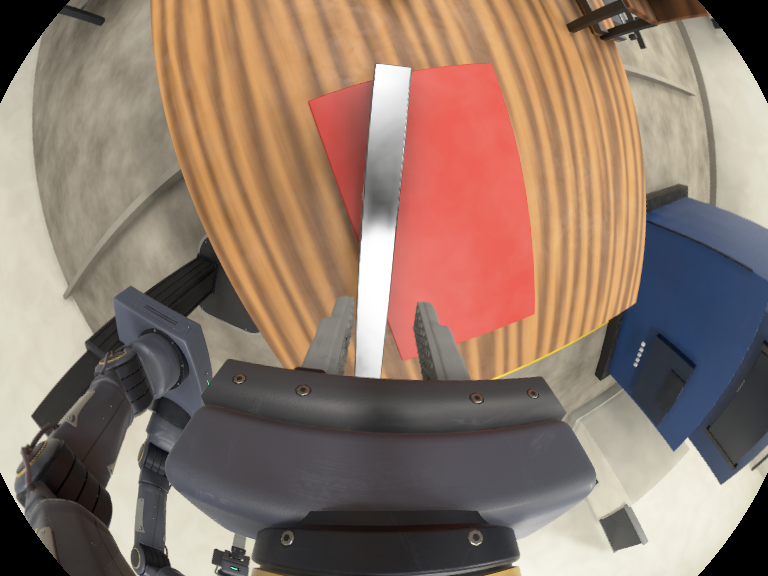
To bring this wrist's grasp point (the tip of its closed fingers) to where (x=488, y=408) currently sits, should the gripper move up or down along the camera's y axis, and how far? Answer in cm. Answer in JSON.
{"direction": "down", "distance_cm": 1.9}

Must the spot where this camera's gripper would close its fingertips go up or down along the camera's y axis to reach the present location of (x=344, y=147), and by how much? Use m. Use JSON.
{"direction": "up", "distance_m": 0.164}

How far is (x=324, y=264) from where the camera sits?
42.0cm

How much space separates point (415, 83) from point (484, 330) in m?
0.336

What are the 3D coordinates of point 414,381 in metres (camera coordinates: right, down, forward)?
(0.009, 0.028, 0.074)

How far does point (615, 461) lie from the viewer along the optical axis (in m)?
1.496

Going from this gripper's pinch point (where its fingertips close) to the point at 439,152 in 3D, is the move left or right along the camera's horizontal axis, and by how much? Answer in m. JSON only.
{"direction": "right", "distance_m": 0.061}

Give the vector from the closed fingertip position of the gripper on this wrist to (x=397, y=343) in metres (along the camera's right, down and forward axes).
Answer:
(0.018, 0.061, 0.188)

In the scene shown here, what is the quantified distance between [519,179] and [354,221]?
20.8 cm

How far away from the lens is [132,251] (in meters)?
1.150

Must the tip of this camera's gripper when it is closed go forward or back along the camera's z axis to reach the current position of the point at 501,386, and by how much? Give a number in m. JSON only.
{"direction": "back", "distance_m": 0.091}

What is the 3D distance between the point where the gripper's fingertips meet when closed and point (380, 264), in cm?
10.7

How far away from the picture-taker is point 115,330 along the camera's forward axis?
17.48 inches

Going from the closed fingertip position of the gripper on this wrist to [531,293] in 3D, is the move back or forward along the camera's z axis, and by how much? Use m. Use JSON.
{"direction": "forward", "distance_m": 0.172}

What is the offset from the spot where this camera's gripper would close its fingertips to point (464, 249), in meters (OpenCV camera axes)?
(0.098, -0.063, 0.137)

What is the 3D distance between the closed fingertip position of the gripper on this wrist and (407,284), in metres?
0.155

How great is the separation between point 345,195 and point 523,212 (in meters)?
0.220

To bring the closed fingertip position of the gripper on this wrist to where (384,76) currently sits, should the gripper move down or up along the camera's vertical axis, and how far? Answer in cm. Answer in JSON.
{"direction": "up", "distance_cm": 21.3}

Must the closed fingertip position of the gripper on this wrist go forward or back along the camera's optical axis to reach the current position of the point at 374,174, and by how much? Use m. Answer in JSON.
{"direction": "forward", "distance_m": 0.061}

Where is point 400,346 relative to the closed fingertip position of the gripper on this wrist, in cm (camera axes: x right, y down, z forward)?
(2.3, 6.6, 19.1)
